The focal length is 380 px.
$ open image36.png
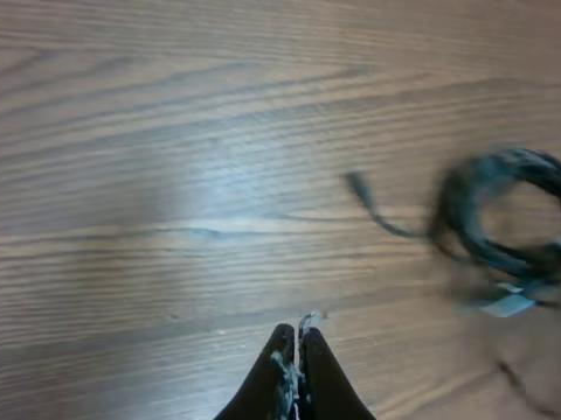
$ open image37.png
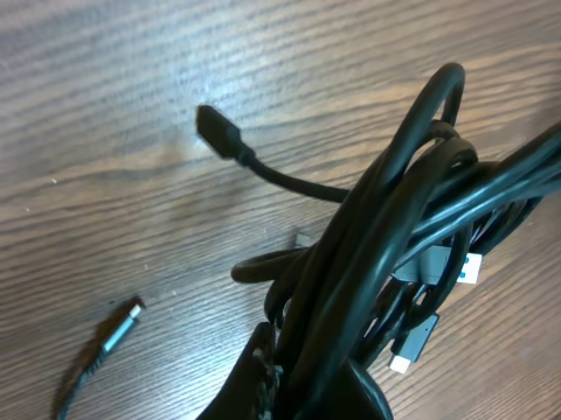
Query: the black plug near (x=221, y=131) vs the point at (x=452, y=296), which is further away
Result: point at (x=452, y=296)
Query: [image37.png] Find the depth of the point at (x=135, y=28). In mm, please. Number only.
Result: 203
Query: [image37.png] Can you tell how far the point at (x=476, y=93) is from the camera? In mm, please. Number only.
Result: 272
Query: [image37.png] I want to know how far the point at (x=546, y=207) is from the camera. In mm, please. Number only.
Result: 309
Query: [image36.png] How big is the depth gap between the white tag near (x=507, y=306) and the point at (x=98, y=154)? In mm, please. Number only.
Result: 94
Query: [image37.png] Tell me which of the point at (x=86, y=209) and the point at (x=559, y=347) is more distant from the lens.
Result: point at (x=559, y=347)
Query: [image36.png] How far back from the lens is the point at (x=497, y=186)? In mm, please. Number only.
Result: 362
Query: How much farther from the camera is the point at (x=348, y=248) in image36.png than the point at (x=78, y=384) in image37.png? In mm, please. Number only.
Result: 96
